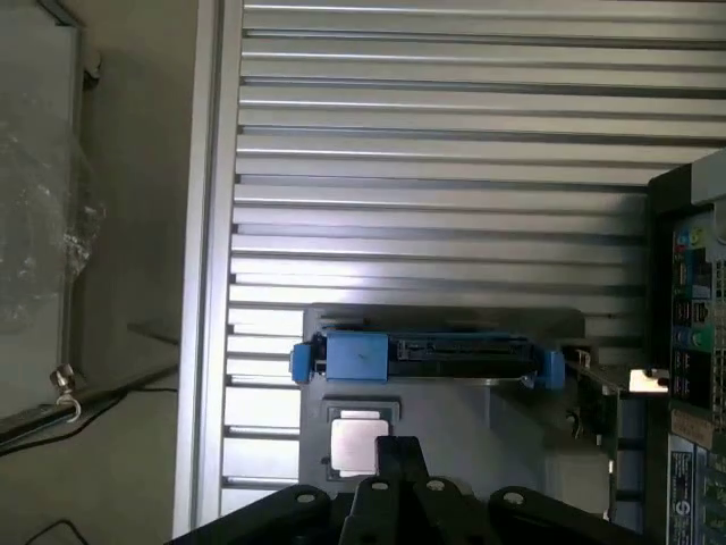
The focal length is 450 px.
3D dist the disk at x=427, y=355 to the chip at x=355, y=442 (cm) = 15.7
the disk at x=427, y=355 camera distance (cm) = 19.1
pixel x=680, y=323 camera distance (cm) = 31.4
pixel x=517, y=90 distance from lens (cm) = 35.2
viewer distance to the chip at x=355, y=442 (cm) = 32.0
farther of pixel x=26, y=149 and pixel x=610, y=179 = pixel x=26, y=149
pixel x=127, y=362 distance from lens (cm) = 122.9
